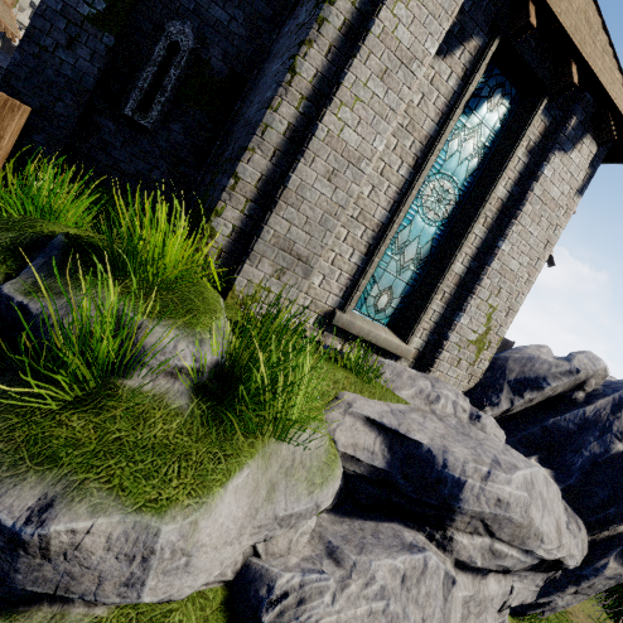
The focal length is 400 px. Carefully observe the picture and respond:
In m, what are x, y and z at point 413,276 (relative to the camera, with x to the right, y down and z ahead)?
(1.77, -0.60, 6.79)

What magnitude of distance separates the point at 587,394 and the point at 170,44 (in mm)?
10313

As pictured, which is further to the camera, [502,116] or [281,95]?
[502,116]

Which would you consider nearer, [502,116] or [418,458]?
[418,458]

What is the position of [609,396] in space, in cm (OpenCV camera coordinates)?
(601, 171, 767)

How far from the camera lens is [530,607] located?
7.33 meters

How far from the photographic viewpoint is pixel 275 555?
3.77 m

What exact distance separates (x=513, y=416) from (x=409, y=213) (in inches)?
193

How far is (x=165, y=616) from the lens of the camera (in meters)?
3.26

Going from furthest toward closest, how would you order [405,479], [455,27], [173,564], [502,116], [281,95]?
[502,116]
[455,27]
[281,95]
[405,479]
[173,564]

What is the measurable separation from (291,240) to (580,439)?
663 centimetres

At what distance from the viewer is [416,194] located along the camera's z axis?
6.33 m

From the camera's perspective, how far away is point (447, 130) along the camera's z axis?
5846 millimetres

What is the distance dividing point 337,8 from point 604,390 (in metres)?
8.50

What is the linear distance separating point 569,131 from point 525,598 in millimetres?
7836

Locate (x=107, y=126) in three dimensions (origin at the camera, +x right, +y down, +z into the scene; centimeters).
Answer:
(-341, -315, 708)

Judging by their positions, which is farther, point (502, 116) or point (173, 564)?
point (502, 116)

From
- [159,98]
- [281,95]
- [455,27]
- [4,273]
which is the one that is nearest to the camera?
[4,273]

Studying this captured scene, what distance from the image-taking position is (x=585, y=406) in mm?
7604

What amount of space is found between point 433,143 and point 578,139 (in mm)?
3012

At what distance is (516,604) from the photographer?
20.8 ft

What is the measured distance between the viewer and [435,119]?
5.85 m

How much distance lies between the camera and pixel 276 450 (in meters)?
3.42
